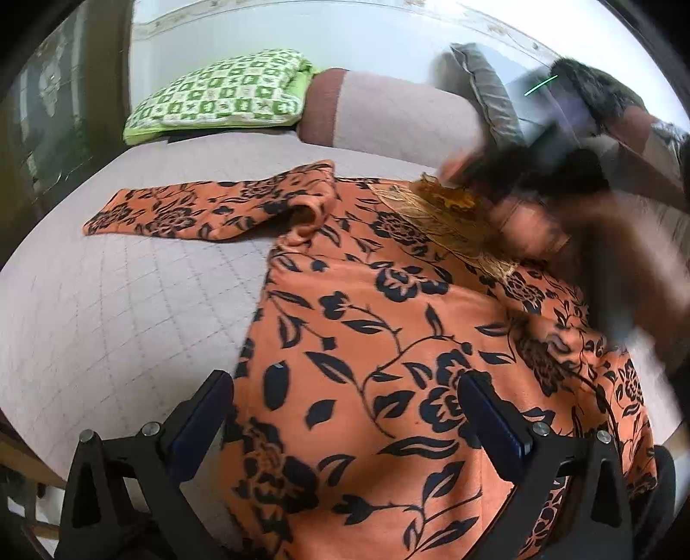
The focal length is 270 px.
(1) Q: distance between the point at 439,465 and the point at 404,158, in meters? Round it. Tell me briefly.
Solution: It's about 0.67m.
(2) Let me know whether the point at 274,278 is farther from the camera than 0.56m. Return a boolean.
Solution: false
(3) how far away is the point at 388,413 from the camera in this shot
[meters] Round it. Tell me briefly.
Solution: Approximately 0.16m.
(4) How far is the point at 349,369 away from the point at 274,278, in meters? Round it. Tell me briefly.
Solution: My estimate is 0.10m.
(5) Give me the difference in range between the point at 349,369 and the point at 467,475, the first being farther. [meters] Round it. Tell me briefly.
Solution: 0.05m, approximately.
(6) What's the camera depth reading for the point at 404,158, in meters? Round it. Tell me briefly.
Solution: I'd estimate 0.61m.
(7) How far away from the viewer does the point at 468,278 sit, in meters? Round it. Tell me briefly.
Solution: About 0.27m from the camera.
